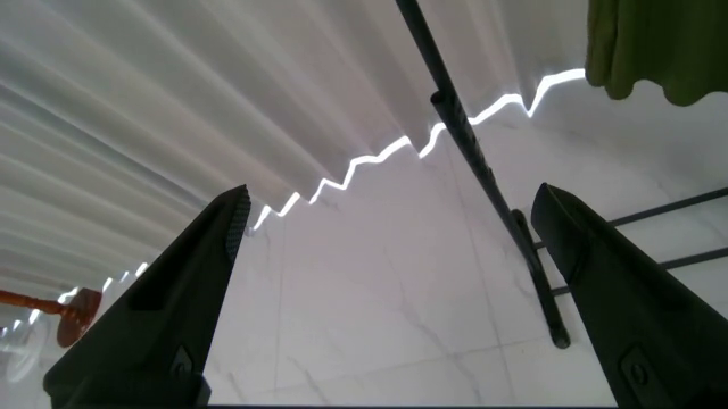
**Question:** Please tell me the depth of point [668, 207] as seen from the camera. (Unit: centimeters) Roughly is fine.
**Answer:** 96 centimeters.

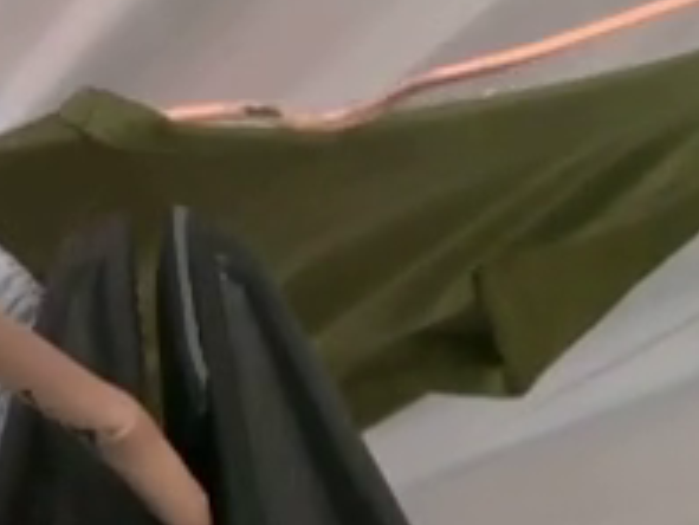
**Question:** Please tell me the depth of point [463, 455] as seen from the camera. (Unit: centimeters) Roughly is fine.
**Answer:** 136 centimeters.

